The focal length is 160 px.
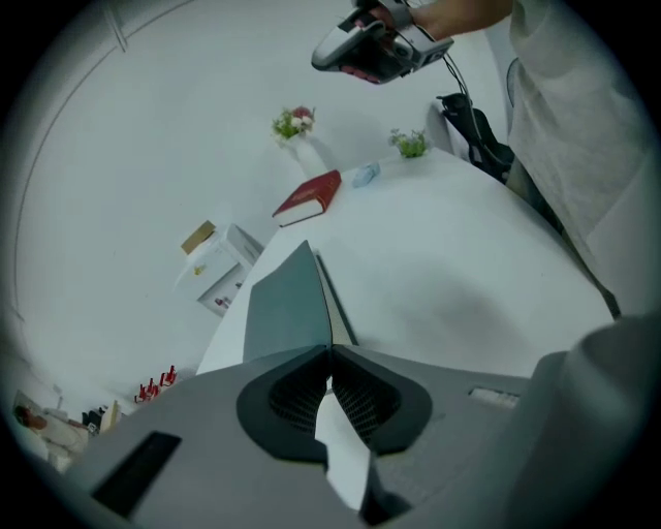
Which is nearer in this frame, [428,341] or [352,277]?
[428,341]

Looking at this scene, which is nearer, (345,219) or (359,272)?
(359,272)

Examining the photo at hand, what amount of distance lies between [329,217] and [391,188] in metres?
0.187

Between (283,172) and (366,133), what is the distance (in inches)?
21.27

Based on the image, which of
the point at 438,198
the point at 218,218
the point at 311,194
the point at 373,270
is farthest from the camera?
the point at 218,218

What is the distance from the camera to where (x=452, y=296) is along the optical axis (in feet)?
0.485

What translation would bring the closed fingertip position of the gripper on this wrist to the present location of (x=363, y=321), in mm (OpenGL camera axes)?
(31, -15, -68)

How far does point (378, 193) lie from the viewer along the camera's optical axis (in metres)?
0.392

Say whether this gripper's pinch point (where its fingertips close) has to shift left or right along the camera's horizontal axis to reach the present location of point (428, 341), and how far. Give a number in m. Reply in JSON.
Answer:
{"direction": "right", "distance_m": 0.089}

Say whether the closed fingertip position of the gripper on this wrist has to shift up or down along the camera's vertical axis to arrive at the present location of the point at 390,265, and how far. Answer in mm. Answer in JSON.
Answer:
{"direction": "up", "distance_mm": 53}

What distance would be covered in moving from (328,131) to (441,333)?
102.1 centimetres

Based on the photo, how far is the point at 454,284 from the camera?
0.508 ft

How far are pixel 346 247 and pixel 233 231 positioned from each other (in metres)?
0.599

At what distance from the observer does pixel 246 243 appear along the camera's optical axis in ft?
2.402

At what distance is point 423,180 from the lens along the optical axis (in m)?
0.348

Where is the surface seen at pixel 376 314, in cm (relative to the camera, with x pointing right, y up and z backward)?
(5.5, -6.0, -17.7)

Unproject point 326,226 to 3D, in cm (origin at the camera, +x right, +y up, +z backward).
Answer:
(-0.9, 9.4, -38.1)

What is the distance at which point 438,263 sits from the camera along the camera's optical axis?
18.3 centimetres

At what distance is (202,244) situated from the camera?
20.82 inches

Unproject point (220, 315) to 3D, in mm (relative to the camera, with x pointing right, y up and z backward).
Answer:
(-496, -231, -604)

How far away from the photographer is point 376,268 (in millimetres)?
225

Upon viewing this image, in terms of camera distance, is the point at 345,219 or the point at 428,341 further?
the point at 345,219

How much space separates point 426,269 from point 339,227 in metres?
0.215

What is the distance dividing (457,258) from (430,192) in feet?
0.676

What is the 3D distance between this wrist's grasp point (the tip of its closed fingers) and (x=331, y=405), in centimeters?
8.9

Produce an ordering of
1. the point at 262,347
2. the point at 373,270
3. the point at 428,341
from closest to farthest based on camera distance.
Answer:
the point at 428,341 → the point at 262,347 → the point at 373,270

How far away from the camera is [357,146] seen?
2.653 feet
